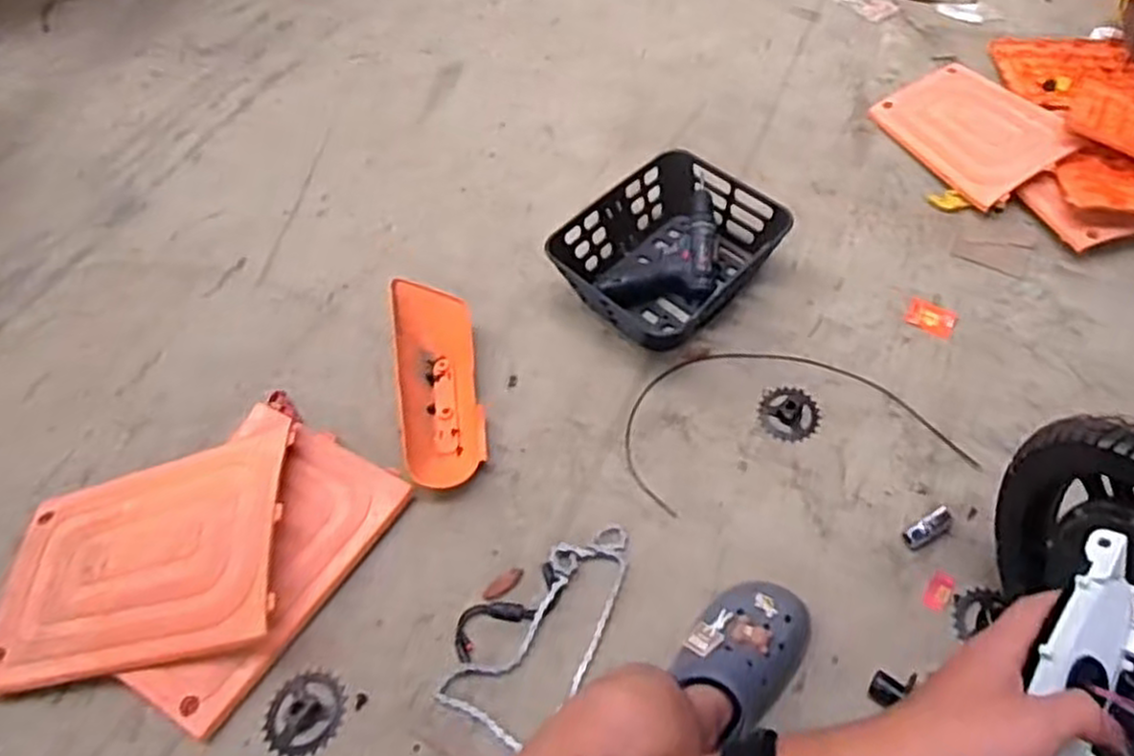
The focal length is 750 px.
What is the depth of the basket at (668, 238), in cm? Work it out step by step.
Edge pixels: (594, 313), (744, 183)
Real span ≈ 31.3 cm
Span in the image = √((744 − 594)² + (313 − 183)²) = 198 px
Distance = focal length × real span / span in the image = 750 × 31.3 / 198 = 118.6 cm
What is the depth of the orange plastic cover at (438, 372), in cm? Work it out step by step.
Edge pixels: (429, 286), (447, 491)
Real span ≈ 29.3 cm
Span in the image = √((447 − 429)² + (491 − 286)²) = 206 px
Distance = focal length × real span / span in the image = 750 × 29.3 / 206 = 106.7 cm
